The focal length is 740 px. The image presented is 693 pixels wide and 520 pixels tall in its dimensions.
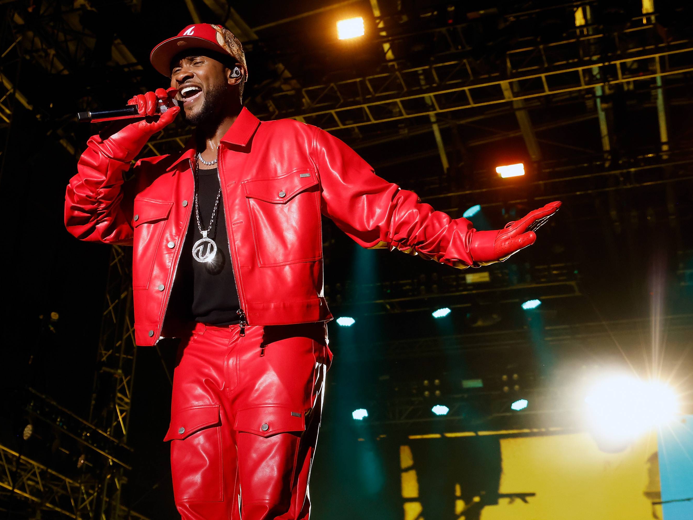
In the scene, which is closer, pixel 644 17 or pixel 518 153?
pixel 644 17

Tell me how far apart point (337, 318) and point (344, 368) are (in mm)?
890

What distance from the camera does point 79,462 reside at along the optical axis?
757cm

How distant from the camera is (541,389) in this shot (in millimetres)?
11515

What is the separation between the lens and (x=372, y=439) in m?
12.5

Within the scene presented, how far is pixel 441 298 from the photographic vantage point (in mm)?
11859

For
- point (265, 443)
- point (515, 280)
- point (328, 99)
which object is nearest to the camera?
point (265, 443)

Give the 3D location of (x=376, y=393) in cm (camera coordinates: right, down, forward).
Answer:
(49, 217, 1208)

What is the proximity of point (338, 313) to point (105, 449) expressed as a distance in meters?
5.05

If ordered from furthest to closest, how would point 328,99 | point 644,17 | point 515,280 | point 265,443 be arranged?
point 515,280, point 328,99, point 644,17, point 265,443

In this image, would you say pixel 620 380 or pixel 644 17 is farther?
pixel 620 380

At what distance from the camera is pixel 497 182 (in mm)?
9911

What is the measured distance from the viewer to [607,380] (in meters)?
11.5

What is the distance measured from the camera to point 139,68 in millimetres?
8239

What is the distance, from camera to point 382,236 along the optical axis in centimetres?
203

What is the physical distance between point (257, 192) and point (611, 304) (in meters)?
10.5

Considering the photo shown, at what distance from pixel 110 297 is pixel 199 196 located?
273 inches

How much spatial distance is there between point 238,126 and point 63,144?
7180 millimetres

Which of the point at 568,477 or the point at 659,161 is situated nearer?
the point at 659,161

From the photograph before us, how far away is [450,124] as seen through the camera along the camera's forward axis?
400 inches

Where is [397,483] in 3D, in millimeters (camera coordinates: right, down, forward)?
(832, 3658, 12097)

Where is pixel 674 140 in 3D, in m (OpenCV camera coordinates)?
(4.20, -1.53, 9.46)

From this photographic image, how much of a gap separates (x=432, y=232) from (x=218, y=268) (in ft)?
1.93
